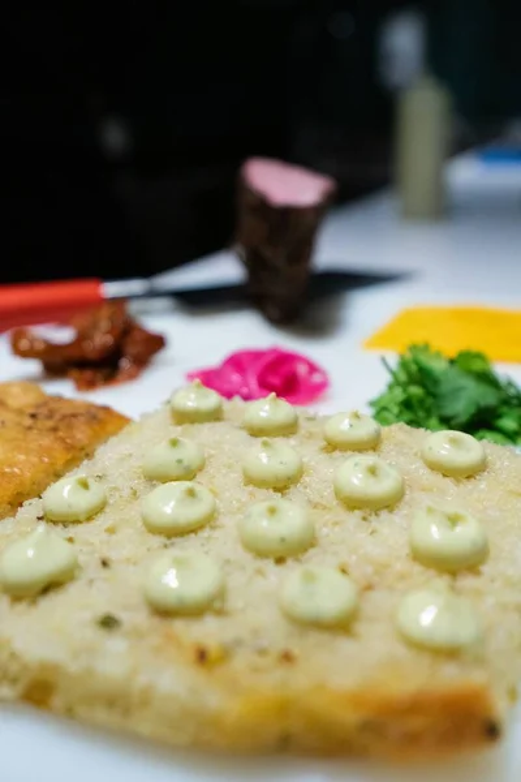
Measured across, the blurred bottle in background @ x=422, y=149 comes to 0.06 m.
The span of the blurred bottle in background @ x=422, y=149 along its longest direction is 0.18 m.
